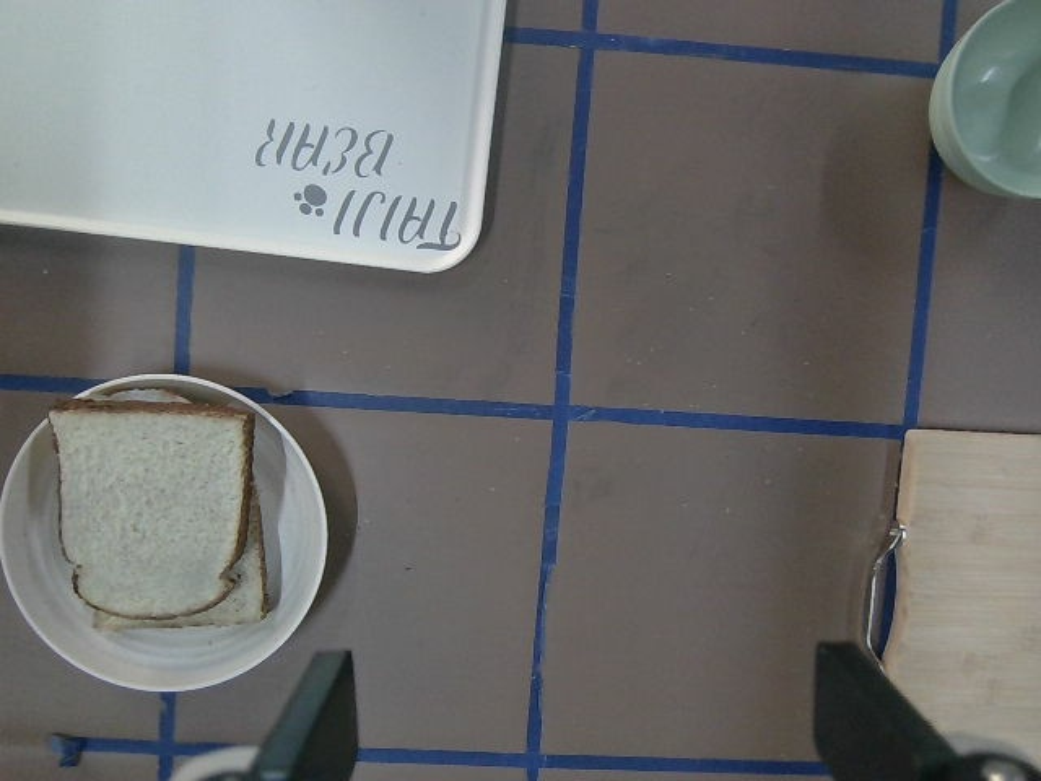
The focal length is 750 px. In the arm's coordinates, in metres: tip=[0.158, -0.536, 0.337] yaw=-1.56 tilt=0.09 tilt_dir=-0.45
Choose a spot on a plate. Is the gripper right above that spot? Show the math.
Plate: pixel (150, 659)
Spot straight below the gripper: (524, 470)
Gap right in the image ≈ -0.244 m
Gap up in the image ≈ -0.118 m
Image right, in the arm's axes = (cos(yaw), sin(yaw)) = (cos(-1.56), sin(-1.56)) = (0.011, -1.000)
Image up, in the arm's axes = (-sin(yaw), cos(yaw)) = (1.000, 0.011)
Move = gap right × image right + gap up × image up = -0.244 × (0.011, -1.000) + (-0.118) × (1.000, 0.011) = (-0.121, 0.243) m
Goal = tip + move = (0.158, -0.536) + (-0.121, 0.243) = (0.037, -0.293) m
Length of the move = √((-0.121)² + 0.243²) = 0.271 m
Lined up (within 0.02 m)? 0.271 ≥ 0.02, so no
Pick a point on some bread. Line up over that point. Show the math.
Bread: pixel (153, 472)
Spot straight below the gripper: (524, 470)
Gap right in the image ≈ -0.222 m
Gap up in the image ≈ 0.008 m
Image right, in the arm's axes = (cos(yaw), sin(yaw)) = (cos(-1.56), sin(-1.56)) = (0.011, -1.000)
Image up, in the arm's axes = (-sin(yaw), cos(yaw)) = (1.000, 0.011)
Move = gap right × image right + gap up × image up = -0.222 × (0.011, -1.000) + 0.008 × (1.000, 0.011) = (0.006, 0.222) m
Goal = tip + move = (0.158, -0.536) + (0.006, 0.222) = (0.164, -0.314) m
Length of the move = √(0.006² + 0.222²) = 0.222 m
Lined up to begin with (within 0.02 m)? 0.222 ≥ 0.02, so no
